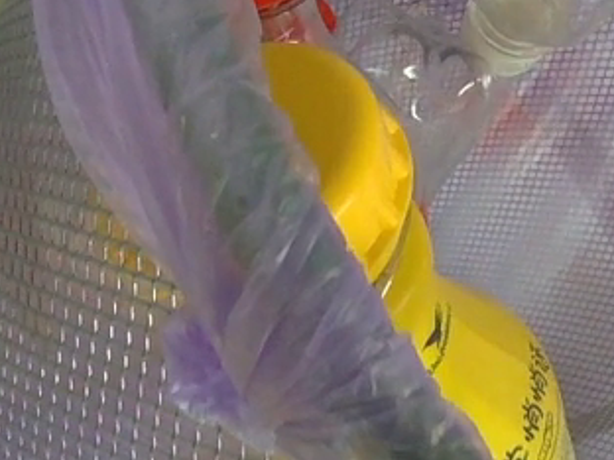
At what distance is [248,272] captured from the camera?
2.89 inches

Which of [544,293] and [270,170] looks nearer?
[270,170]

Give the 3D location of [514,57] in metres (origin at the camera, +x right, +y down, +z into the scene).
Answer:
(0.069, -0.057, 0.255)

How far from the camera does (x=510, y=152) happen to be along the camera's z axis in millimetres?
311

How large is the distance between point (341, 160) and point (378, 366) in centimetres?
3.5

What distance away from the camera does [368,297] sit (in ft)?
0.238

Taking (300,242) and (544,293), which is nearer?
(300,242)

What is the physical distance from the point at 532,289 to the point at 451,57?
0.107m

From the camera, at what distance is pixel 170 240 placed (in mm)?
82

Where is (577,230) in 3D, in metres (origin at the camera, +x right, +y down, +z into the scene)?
(0.107, 0.000, 0.299)

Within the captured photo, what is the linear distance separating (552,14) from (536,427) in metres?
0.147

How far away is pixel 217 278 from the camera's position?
7.6cm

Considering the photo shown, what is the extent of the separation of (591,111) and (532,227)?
5.1 cm

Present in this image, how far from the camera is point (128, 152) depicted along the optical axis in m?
0.086

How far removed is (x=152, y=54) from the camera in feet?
0.262

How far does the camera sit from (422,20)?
0.261 meters

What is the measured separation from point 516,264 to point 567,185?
3.9 cm

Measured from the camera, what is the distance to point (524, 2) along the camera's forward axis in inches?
9.70

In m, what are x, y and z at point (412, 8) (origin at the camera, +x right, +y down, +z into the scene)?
(0.036, -0.075, 0.262)

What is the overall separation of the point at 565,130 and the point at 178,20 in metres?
0.249
